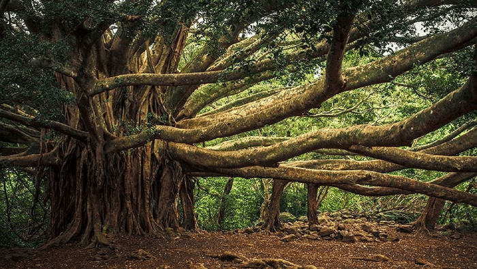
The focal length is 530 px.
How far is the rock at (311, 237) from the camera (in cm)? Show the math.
Endpoints: (305, 237), (319, 237)
True size ≈ 32.4 cm
Size in pixels = 319 - 305 = 14 px
Distance = focal length * true size / size in pixels = 530 * 32.4 / 14 = 1226.6 cm
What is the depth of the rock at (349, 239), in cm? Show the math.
Endpoints: (341, 239), (355, 239)
True size ≈ 30.1 cm
Size in pixels = 355 - 341 = 14 px
Distance = focal length * true size / size in pixels = 530 * 30.1 / 14 = 1139.5 cm
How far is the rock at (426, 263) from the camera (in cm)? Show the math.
Endpoints: (415, 261), (434, 265)
True size ≈ 31.8 cm
Size in pixels = sqrt((434 - 415)^2 + (265 - 261)^2) = 19 px
Distance = focal length * true size / size in pixels = 530 * 31.8 / 19 = 887.1 cm
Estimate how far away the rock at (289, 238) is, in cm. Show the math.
Endpoints: (281, 240), (298, 235)
True size ≈ 37.2 cm
Size in pixels = sqrt((298 - 281)^2 + (240 - 235)^2) = 18 px
Distance = focal length * true size / size in pixels = 530 * 37.2 / 18 = 1095.3 cm
